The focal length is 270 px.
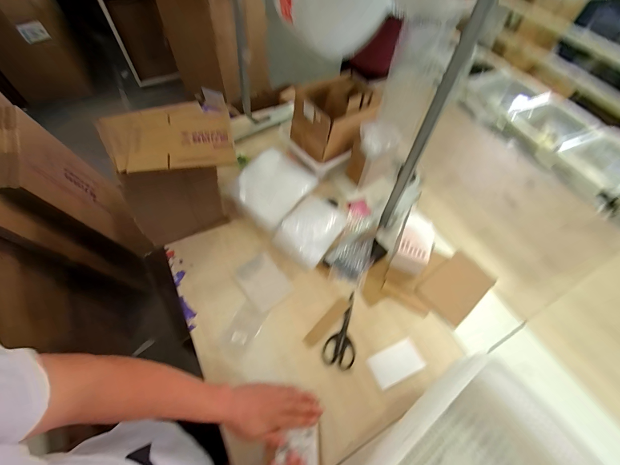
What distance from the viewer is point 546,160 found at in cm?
120.3

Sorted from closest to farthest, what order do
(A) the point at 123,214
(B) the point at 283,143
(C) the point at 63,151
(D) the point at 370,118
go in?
(D) the point at 370,118
(B) the point at 283,143
(C) the point at 63,151
(A) the point at 123,214

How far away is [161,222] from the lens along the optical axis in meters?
0.805

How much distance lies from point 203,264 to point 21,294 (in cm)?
66.7

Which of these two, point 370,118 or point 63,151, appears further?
point 63,151

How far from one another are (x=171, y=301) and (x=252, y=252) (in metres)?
0.780

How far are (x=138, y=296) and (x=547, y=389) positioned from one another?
5.037 feet

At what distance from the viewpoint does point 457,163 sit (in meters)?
1.096

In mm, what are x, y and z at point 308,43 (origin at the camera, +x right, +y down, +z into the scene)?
(-4, -516, 747)

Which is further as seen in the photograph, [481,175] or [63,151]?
[63,151]

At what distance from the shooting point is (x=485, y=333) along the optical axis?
28.88 inches

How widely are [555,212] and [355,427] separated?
1.071 meters

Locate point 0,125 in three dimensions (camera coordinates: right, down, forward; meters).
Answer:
(-1.222, -0.422, 1.076)

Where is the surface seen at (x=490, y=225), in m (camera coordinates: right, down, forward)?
(0.627, -0.024, 0.946)

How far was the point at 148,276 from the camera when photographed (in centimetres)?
127.6

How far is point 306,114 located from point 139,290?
3.652 ft

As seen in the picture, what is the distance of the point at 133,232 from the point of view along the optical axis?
1.551 meters

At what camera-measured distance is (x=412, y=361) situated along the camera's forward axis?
68.7 cm

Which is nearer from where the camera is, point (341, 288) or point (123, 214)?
point (341, 288)

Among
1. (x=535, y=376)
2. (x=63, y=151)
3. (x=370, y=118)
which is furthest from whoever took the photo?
(x=63, y=151)

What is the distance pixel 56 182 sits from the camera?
1.116 m

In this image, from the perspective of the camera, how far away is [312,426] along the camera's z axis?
0.531m

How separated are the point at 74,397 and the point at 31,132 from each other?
1.322 meters
